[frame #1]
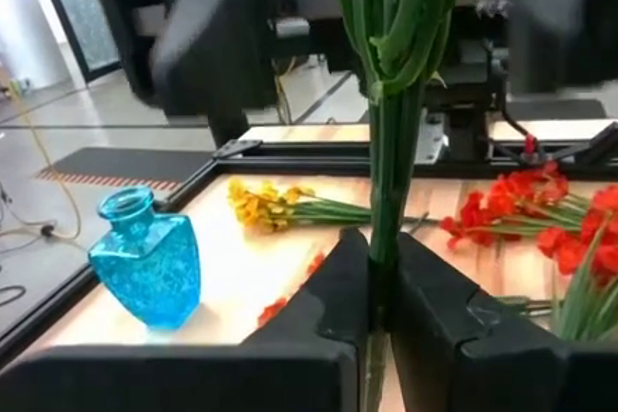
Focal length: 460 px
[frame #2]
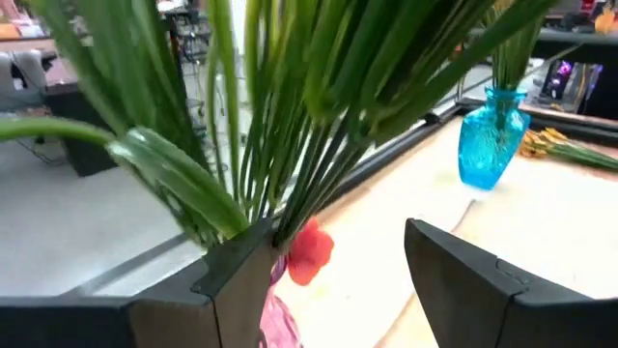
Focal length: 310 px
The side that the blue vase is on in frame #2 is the right.
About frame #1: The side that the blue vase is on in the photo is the left.
